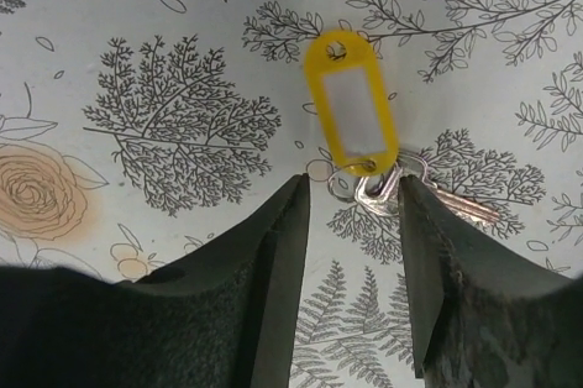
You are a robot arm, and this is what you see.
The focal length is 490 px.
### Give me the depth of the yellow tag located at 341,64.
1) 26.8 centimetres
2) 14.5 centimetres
2)

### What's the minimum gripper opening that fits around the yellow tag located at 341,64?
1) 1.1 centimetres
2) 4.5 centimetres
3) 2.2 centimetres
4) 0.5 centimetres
3)

